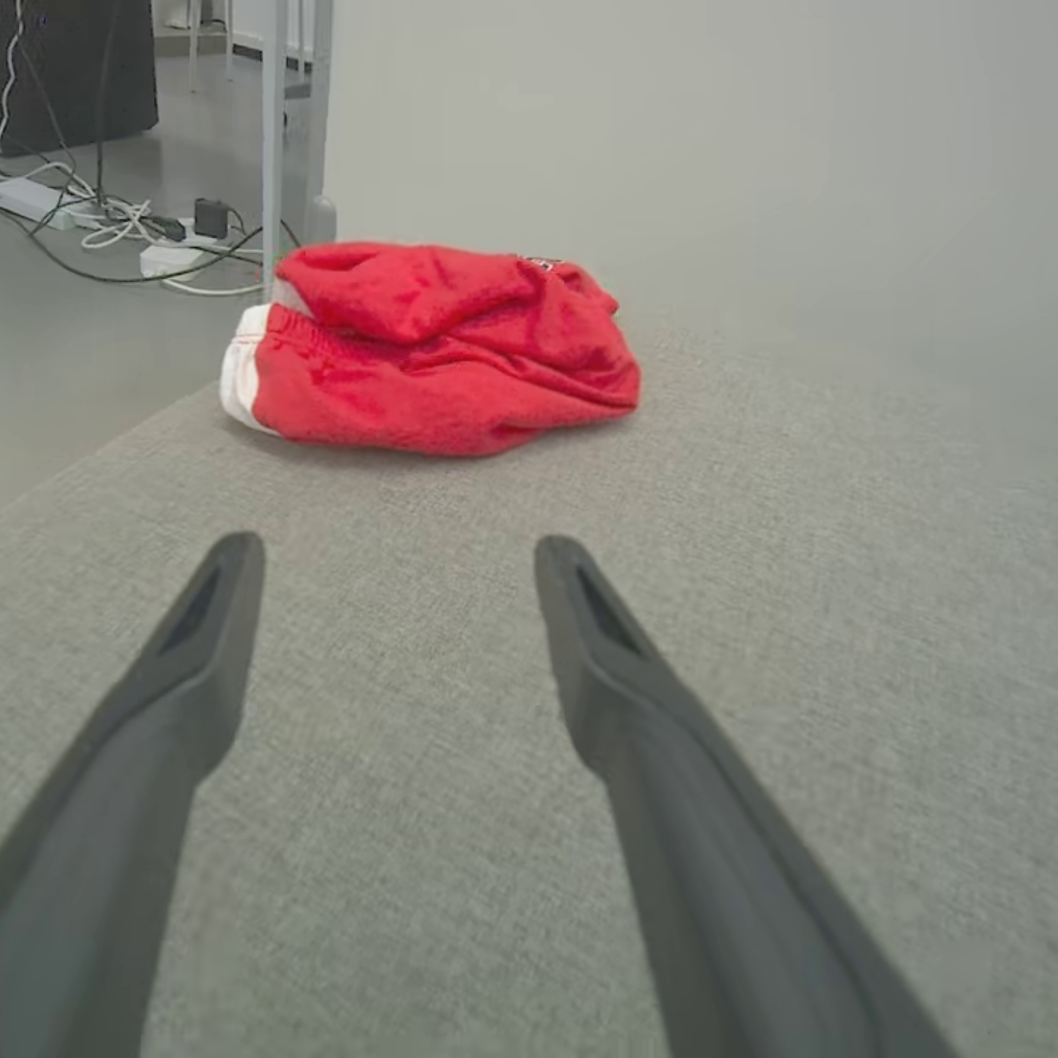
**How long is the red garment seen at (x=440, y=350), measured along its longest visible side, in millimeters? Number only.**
169

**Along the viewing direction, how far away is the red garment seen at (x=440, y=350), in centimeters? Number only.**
29.6

